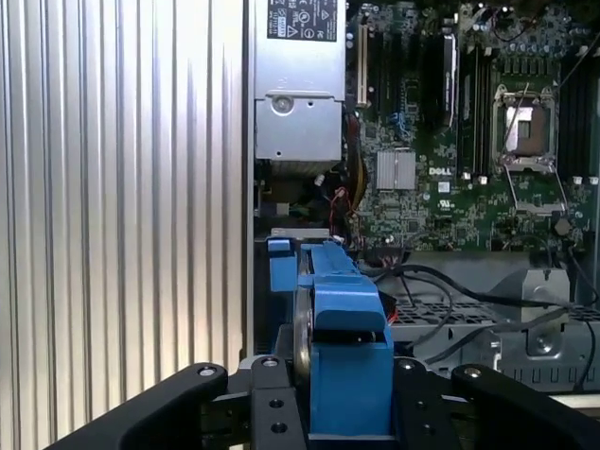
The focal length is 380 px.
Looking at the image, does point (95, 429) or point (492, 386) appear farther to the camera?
point (492, 386)

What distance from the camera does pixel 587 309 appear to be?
0.420 m

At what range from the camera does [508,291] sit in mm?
374

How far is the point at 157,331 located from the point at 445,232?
357 mm

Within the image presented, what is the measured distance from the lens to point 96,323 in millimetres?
433

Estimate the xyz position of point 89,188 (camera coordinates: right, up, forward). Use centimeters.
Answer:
(-24.0, 4.2, 42.4)

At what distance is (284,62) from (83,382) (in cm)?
42.1

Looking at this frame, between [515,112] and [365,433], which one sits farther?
[515,112]

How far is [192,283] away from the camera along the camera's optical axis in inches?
17.38

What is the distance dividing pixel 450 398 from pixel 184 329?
0.390 m

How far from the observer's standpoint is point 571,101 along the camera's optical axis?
0.433m

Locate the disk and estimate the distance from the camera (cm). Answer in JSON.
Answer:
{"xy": [302, 336], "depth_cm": 12.0}

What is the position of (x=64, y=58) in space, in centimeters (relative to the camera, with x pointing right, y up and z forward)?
(-26.3, 18.7, 41.6)

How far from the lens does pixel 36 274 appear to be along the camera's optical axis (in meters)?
0.427

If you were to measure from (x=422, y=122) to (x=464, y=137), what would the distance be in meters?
0.049

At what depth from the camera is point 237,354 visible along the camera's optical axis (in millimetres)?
446

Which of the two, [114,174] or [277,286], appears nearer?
[277,286]

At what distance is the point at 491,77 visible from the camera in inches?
16.64
